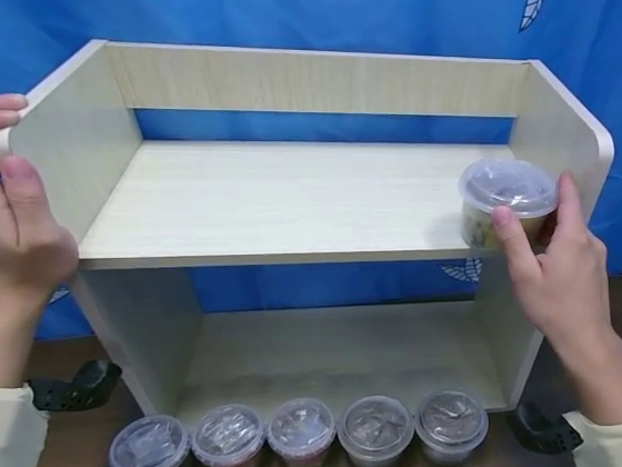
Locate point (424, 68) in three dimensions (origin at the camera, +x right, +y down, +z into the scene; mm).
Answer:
(109, -179, 497)

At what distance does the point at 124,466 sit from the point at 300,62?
1.470 ft

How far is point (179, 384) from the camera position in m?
0.643

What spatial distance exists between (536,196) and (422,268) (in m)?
0.360

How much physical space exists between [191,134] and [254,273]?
0.715ft

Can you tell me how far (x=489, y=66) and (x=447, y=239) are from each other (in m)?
0.211

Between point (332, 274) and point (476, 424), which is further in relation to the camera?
point (332, 274)

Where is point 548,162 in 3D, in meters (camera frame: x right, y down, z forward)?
(0.213, -0.074, 0.436)

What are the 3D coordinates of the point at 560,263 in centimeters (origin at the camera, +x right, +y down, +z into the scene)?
(16.8, 2.2, 32.1)

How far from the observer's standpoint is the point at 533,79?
18.67 inches

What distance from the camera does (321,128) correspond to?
56.9 cm

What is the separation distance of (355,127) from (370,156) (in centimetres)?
3.8

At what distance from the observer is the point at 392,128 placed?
566mm

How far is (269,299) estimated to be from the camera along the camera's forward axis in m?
0.724

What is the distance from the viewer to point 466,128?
1.840 ft

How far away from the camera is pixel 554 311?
0.317 metres

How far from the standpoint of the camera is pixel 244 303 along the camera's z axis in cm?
72.2

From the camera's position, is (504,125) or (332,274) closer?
(504,125)

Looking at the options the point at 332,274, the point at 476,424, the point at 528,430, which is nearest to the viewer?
the point at 528,430

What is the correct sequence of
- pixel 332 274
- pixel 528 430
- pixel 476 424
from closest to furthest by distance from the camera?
pixel 528 430 → pixel 476 424 → pixel 332 274

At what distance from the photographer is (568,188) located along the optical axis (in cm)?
35.4

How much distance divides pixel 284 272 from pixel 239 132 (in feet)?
0.717

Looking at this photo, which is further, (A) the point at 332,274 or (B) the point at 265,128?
(A) the point at 332,274
